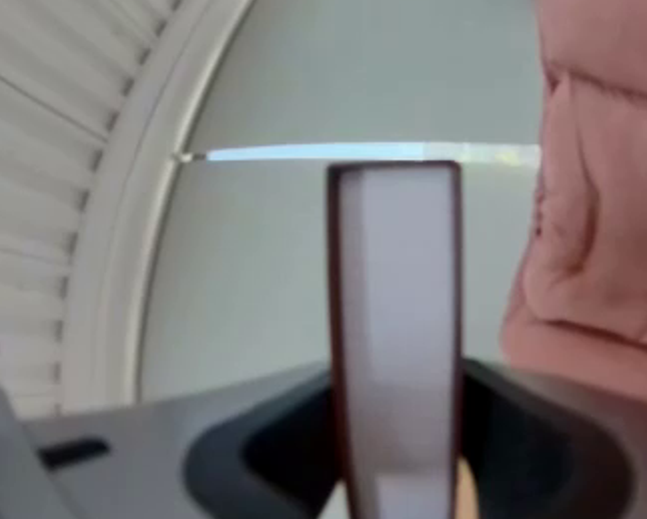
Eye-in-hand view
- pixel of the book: <395, 313>
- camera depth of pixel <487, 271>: 3 feet
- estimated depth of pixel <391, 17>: 4 feet
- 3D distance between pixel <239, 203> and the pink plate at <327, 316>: Not in view
